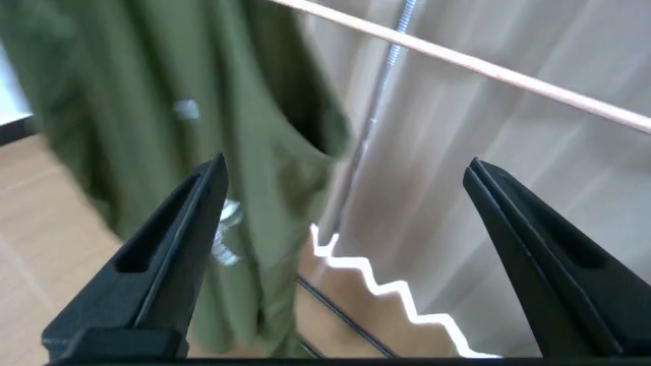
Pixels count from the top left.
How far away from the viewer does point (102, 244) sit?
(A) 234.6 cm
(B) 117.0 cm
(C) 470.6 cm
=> B
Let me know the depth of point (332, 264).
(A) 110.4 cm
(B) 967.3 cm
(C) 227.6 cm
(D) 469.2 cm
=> A
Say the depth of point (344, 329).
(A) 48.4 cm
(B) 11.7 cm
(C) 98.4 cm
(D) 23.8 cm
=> C
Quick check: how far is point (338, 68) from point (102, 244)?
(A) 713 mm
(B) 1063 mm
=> B
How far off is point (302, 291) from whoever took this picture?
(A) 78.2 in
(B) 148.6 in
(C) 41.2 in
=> C
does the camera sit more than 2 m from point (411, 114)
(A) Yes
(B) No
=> B
